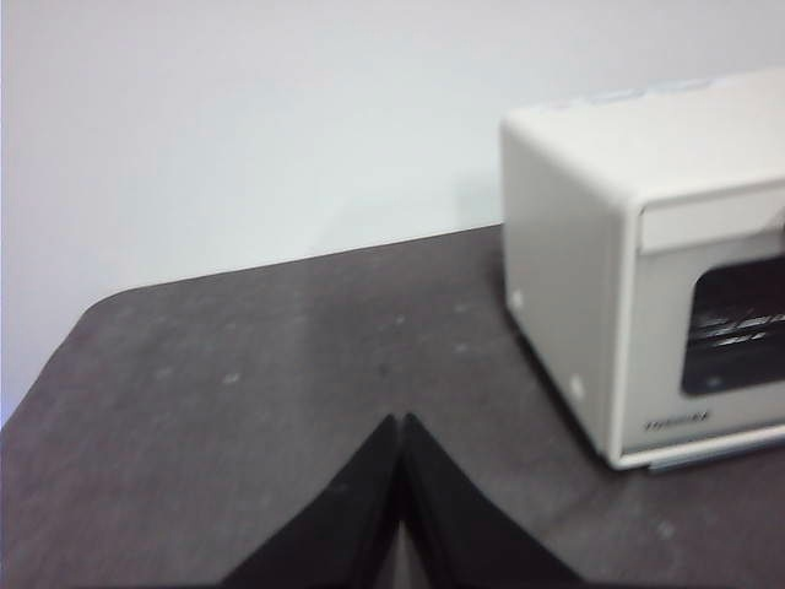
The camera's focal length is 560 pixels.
(1) If you want to line up with the oven at [651, 271], is it a left or a right move? Answer in a sentence.
Solution: To center on the oven at [651, 271], the arm must translate right.
(2) How much reach is still needed along the approach axis to get level with the oven at [651, 271], in inches? Answer in a sentence.
Solution: In the gripper's forward direction, the gap from the tips to the oven at [651, 271] measures 6.3 inches.
